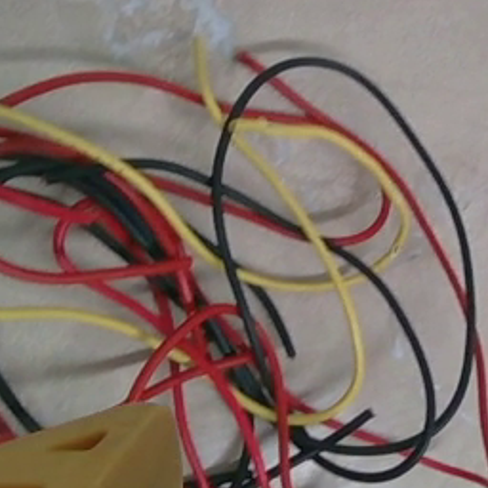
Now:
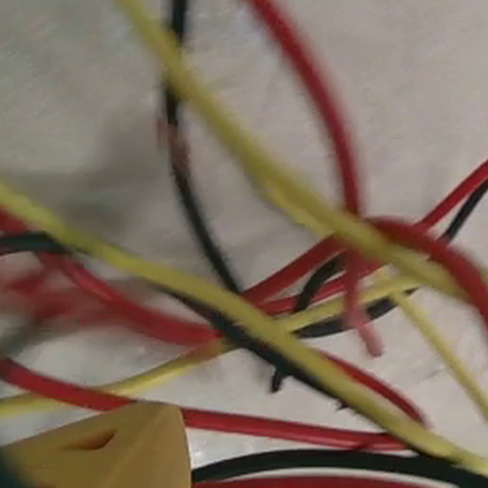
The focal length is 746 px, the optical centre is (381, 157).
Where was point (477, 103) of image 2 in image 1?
[409, 54]
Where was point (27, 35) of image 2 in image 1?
[62, 69]
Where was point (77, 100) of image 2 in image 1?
[99, 101]
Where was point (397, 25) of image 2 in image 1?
[322, 11]
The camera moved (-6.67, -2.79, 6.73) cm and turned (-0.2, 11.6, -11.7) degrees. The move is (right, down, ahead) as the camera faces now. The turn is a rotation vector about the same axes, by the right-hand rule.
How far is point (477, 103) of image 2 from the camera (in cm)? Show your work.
Same point in image 1: (409, 54)
Lens distortion: small
With the camera's turn undone = (409, 54) rotated by (0.2, -11.6, 11.7) degrees = (279, 43)
Shift in x = 279 - 477 = -198 px
Pixels from centre = 279 - 381 = -102 px
Depth = (focal length * move right - pixels from centre * move ahead) / shift = (746 * (-6.67) - (-102) * 6.73) / (-198) = (-4975.82 - (-686.46)) / (-198) = -4289.36 / (-198) = 21.7 cm
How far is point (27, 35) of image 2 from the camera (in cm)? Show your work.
Same point in image 1: (62, 69)
Lens distortion: small
With the camera's turn undone = (62, 69) rotated by (0.2, -11.6, 11.7) degrees = (-106, -31)
Shift in x = -106 - 27 = -133 px
Pixels from centre = -106 - 381 = -487 px
Depth = (focal length * move right - pixels from centre * move ahead) / shift = (746 * (-6.67) - (-487) * 6.73) / (-133) = (-4975.82 - (-3277.51)) / (-133) = -1698.31 / (-133) = 12.8 cm
